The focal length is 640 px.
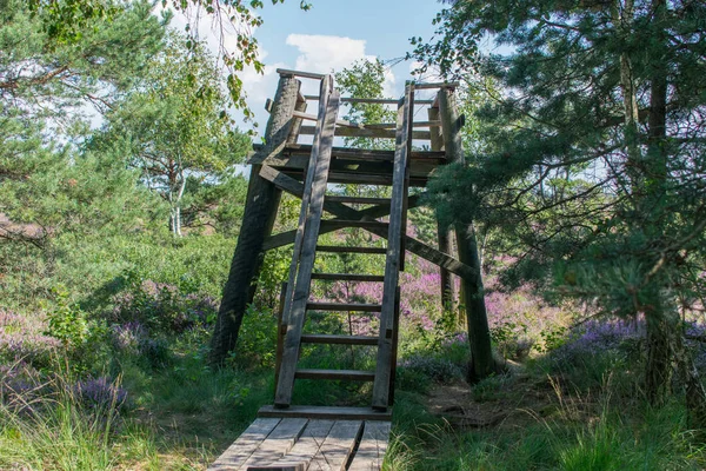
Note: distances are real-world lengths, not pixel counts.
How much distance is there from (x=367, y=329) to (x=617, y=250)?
21.4 feet

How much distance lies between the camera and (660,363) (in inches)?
183

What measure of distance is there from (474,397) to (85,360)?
387cm

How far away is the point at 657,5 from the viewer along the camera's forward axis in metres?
4.37

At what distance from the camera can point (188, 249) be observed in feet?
60.7

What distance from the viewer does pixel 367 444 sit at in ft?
12.6

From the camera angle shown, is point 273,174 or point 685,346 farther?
point 273,174

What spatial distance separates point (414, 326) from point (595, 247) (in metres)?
6.98

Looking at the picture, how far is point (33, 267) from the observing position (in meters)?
9.72

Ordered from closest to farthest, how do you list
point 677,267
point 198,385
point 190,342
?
point 677,267, point 198,385, point 190,342

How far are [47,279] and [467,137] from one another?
9171 millimetres

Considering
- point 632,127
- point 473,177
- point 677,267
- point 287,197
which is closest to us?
point 677,267

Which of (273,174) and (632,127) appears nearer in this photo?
(632,127)

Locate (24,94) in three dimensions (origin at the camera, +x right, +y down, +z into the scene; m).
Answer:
(-5.05, -2.16, 9.84)

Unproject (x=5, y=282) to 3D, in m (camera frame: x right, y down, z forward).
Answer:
(-5.11, 0.68, 9.41)

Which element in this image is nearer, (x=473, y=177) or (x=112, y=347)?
(x=473, y=177)

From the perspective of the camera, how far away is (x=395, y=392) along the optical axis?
6.19 meters

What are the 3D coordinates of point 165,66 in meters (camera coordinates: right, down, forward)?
(-7.36, -6.63, 25.11)

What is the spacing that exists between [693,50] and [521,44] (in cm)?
148

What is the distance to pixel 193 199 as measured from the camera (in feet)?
80.3

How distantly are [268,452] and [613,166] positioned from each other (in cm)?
272

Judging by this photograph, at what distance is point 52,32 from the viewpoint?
6344 mm

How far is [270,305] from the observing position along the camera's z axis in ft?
28.0
